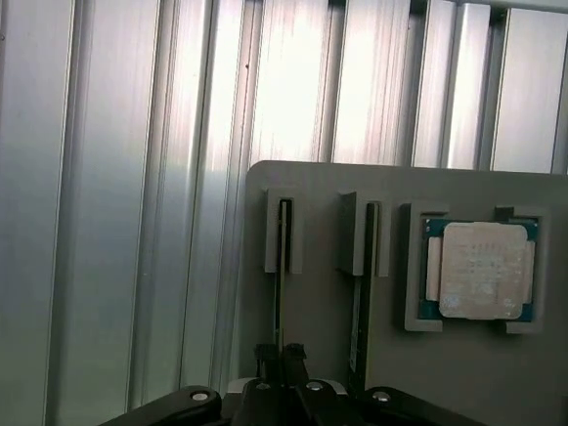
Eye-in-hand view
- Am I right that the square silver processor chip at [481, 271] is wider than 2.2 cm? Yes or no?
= yes
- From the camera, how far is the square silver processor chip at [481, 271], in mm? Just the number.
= 170
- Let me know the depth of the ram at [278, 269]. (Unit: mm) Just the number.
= 162
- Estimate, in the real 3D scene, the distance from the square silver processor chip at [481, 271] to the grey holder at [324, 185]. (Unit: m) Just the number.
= 0.080
